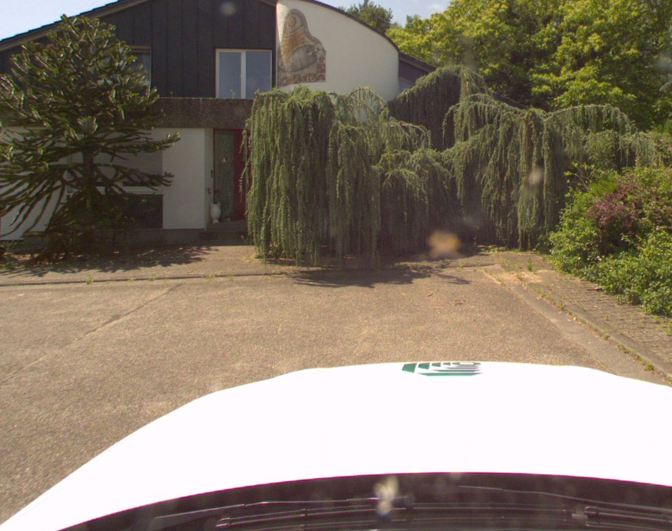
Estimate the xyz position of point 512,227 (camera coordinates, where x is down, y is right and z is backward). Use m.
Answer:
(-0.75, 3.77, -9.83)

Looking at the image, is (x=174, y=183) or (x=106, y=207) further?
(x=174, y=183)

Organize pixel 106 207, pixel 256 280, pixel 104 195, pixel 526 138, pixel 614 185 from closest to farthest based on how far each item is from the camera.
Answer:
pixel 614 185 < pixel 256 280 < pixel 526 138 < pixel 106 207 < pixel 104 195

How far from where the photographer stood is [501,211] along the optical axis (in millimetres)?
10035

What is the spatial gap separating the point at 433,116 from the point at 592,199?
5.82 metres

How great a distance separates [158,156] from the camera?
13.0 metres

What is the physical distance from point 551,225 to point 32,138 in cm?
1210

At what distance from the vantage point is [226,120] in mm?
12677

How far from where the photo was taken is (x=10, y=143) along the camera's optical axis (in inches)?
496

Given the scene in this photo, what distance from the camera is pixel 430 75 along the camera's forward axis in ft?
39.0

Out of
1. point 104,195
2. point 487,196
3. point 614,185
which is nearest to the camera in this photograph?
point 614,185

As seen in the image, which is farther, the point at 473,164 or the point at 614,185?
the point at 473,164

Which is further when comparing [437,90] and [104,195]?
[104,195]

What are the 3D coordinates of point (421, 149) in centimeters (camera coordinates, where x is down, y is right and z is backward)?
(-241, 183, -993)

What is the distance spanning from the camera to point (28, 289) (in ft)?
29.6

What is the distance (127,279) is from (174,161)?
4908 millimetres

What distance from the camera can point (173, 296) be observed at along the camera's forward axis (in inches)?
305

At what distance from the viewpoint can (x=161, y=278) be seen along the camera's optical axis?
8945 millimetres

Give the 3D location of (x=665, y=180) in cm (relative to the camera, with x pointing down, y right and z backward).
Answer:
(-124, 517, -668)

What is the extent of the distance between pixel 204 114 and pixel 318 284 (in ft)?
22.9

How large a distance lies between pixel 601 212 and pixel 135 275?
7797 mm

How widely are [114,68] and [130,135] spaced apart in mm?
1504

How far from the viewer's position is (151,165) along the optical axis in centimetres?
1315
